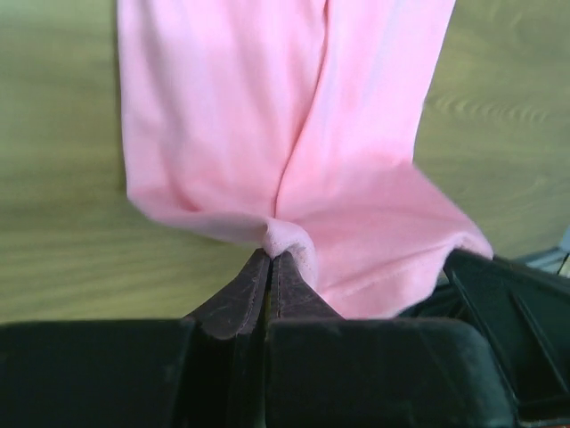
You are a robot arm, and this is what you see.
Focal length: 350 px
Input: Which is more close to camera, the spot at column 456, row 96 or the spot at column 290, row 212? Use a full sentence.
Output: Of the spot at column 290, row 212 and the spot at column 456, row 96, the one nearer the lens is the spot at column 290, row 212.
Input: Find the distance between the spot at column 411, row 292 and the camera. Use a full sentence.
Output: By my estimate, the spot at column 411, row 292 is 7.4 inches from the camera.
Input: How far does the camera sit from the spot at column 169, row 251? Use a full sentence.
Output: From the lens, the spot at column 169, row 251 is about 8.1 inches away.
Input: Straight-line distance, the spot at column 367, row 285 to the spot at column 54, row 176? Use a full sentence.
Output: The 3D distance between the spot at column 367, row 285 and the spot at column 54, row 176 comes to 6.4 inches.
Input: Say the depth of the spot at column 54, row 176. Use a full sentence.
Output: The spot at column 54, row 176 lies at roughly 6.2 inches from the camera.
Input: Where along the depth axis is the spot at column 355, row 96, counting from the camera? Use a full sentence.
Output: By my estimate, the spot at column 355, row 96 is 8.7 inches from the camera.
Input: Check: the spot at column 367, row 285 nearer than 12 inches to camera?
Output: yep
